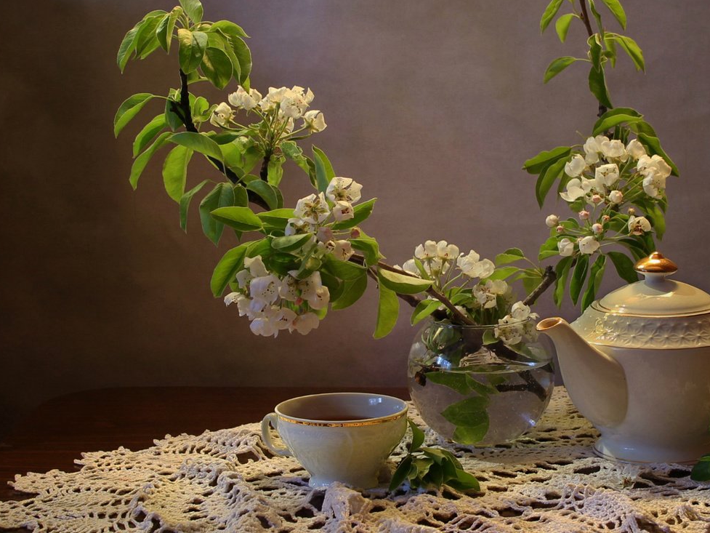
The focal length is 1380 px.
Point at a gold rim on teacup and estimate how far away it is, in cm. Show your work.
Position in the image: (344, 422)
Endpoints: (280, 419), (401, 416)
Apparent size = √((401 - 280)² + (419 - 416)²) = 121 px
Physical size ≈ 10.7 cm
Distance from the camera = focal length × physical size / apparent size = 1380 × 10.7 / 121 = 122.0 cm
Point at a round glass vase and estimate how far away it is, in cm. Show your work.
Position in the image: (479, 379)
Endpoints: (408, 377), (551, 382)
Apparent size = √((551 - 408)² + (382 - 377)²) = 143 px
Physical size ≈ 14.0 cm
Distance from the camera = focal length × physical size / apparent size = 1380 × 14.0 / 143 = 135.1 cm
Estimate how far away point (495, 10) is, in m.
1.758
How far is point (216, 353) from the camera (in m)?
1.794
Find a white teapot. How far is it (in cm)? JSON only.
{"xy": [659, 362], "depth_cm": 126.8}
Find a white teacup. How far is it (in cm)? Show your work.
Position in the image: (339, 435)
Endpoints: (262, 433), (404, 435)
Apparent size = √((404 - 262)² + (435 - 433)²) = 142 px
Physical size ≈ 12.6 cm
Distance from the camera = focal length × physical size / apparent size = 1380 × 12.6 / 142 = 122.5 cm
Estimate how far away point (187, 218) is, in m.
1.789
